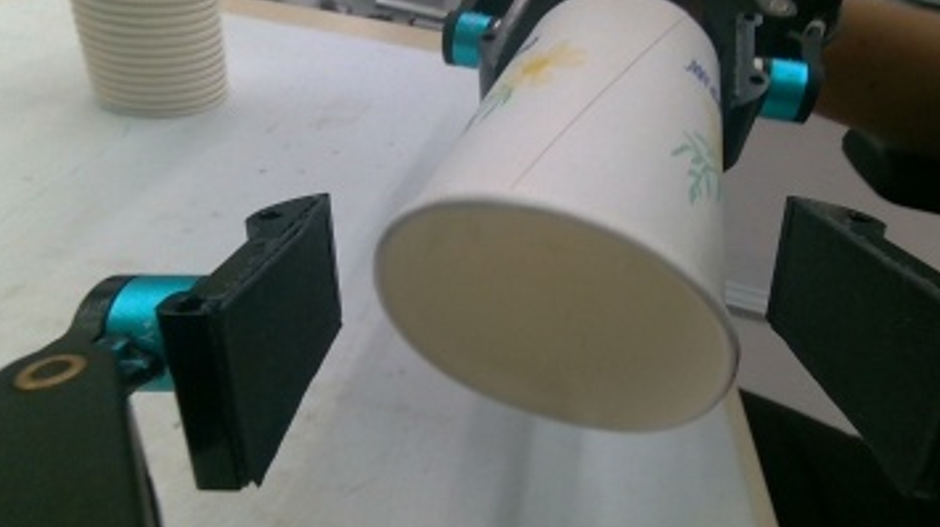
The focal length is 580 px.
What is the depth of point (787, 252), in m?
0.10
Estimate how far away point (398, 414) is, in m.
0.19
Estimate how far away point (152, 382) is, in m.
0.07
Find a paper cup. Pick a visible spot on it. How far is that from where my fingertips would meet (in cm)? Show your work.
Where the fingertips would meet: pixel (552, 259), depth: about 11.4 cm
Paper cup: pixel (552, 279), depth: about 9.1 cm
Forward = object depth - fingertip depth = 9.1 - 11.4 = -2.3 cm
Right of the fingertips: about -0.2 cm
Down from the fingertips: about 0.2 cm
Straight-line distance = sqrt(forward^2 + right^2 + down^2) = sqrt((-2.3)^2 + (-0.2)^2 + 0.2^2) = 2.3 cm
